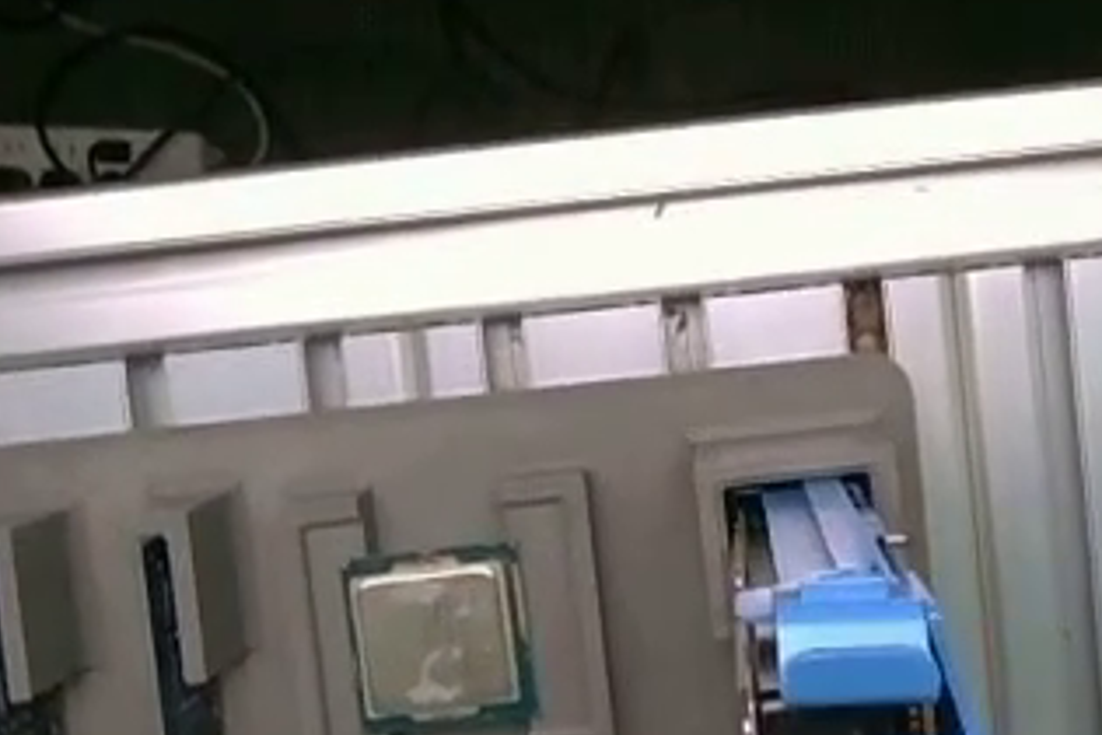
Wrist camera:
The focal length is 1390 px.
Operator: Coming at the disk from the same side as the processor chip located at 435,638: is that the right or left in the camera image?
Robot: left
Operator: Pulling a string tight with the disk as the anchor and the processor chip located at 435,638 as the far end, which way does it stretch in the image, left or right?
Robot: left
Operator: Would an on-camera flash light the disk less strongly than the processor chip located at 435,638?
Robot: no
